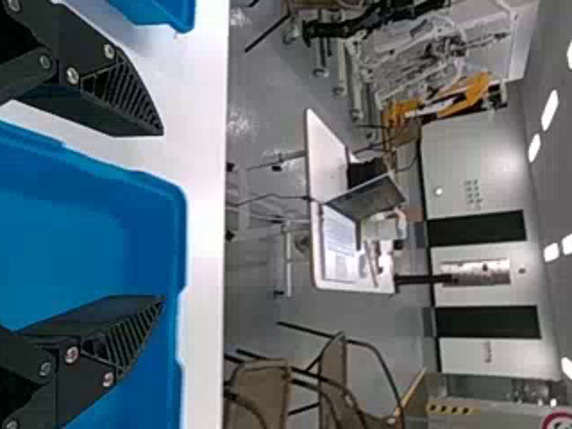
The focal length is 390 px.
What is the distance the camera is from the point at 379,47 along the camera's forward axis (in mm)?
5045

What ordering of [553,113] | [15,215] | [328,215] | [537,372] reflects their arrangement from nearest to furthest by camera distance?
[15,215] → [328,215] → [553,113] → [537,372]

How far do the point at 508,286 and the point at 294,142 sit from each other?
27.031 ft

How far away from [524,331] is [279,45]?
8819mm

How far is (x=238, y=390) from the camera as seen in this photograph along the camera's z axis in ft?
3.93

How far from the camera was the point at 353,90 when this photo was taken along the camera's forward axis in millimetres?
4525

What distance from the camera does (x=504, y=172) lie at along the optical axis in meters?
8.79

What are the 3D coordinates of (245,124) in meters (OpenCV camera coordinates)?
(-0.241, -0.543, 2.332)

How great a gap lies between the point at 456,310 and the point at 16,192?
10309 millimetres

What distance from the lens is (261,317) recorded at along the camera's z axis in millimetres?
2229

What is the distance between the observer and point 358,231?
1.60m

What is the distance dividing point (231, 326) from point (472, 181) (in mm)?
8642

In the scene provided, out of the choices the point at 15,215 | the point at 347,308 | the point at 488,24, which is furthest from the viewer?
the point at 488,24

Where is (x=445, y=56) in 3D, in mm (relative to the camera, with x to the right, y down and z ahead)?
(1607, -1594, 3842)

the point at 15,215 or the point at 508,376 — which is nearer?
the point at 15,215

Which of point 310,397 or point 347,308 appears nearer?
point 310,397

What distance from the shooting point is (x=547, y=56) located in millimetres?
6227

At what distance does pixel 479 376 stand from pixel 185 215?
10.20m

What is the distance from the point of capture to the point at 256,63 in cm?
252.8

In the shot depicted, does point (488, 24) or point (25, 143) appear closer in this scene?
point (25, 143)

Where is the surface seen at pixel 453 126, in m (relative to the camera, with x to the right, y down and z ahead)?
(4.017, -2.134, 9.217)

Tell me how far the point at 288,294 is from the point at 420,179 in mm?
8003

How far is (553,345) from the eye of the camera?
326.43 inches
